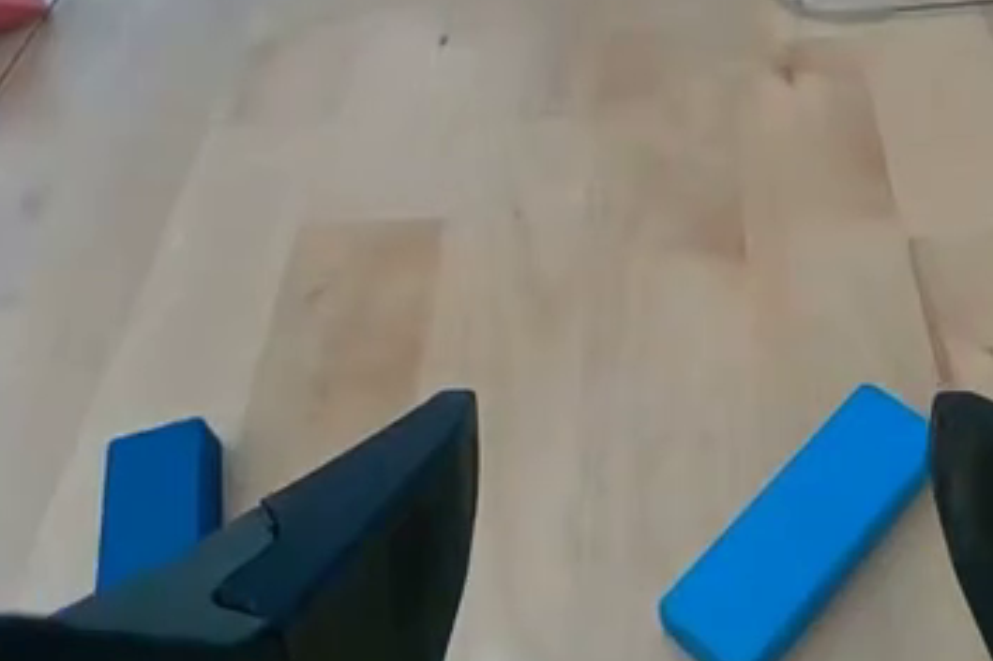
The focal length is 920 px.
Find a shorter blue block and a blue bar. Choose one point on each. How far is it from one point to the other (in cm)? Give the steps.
Shorter blue block: pixel (158, 504), depth ≈ 21.9 cm
Blue bar: pixel (803, 538), depth ≈ 20.0 cm
Offset in the image plane ≈ 15.1 cm
Depth offset = 21.9 - 20.0 = 1.9 cm
Total distance = √(offset in the image plane² + depth offset²) = √(15.1² + 1.9²) = 15.2 cm
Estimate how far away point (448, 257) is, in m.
0.280
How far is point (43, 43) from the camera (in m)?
0.373
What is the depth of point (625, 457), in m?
0.232
